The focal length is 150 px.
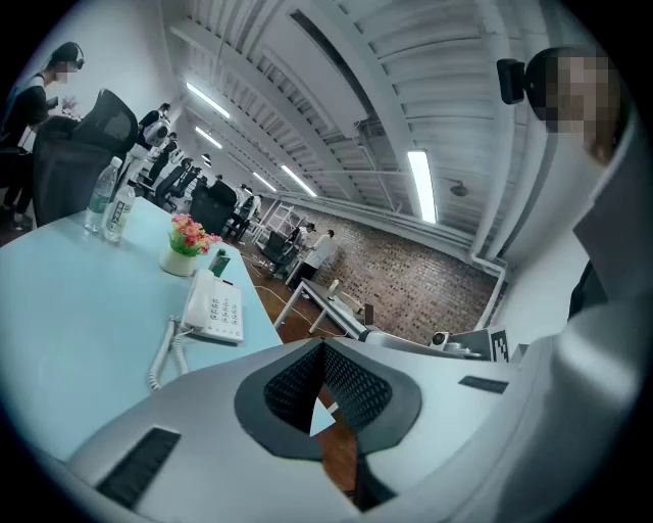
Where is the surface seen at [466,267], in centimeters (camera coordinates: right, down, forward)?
(248.6, 14.6, 215.9)

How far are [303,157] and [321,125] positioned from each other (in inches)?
59.12

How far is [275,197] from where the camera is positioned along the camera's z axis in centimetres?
554.1

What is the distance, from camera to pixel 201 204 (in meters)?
1.142

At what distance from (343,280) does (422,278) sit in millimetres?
1645

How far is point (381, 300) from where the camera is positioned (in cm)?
280.9

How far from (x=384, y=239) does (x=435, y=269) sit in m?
1.242

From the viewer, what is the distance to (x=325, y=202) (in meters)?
4.367

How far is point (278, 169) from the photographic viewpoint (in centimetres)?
487.2

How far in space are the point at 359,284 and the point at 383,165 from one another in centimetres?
231.3

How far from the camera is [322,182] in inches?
164.17

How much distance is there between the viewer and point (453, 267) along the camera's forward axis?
2.303 m

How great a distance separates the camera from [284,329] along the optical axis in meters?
1.895

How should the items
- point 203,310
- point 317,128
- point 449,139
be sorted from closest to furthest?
point 203,310, point 449,139, point 317,128

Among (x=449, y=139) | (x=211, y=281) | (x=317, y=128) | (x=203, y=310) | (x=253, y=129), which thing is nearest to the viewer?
(x=203, y=310)

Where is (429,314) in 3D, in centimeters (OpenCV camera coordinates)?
(176.6, 94.6, 226.8)

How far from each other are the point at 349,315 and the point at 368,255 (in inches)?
83.55

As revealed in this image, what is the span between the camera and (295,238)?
376.7 centimetres

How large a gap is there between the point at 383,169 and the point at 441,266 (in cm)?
203.5

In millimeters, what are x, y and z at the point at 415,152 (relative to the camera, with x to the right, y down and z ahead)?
(864, -1020, 1183)

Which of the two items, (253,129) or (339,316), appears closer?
(339,316)

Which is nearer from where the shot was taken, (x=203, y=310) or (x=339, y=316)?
(x=203, y=310)

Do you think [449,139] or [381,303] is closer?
[449,139]
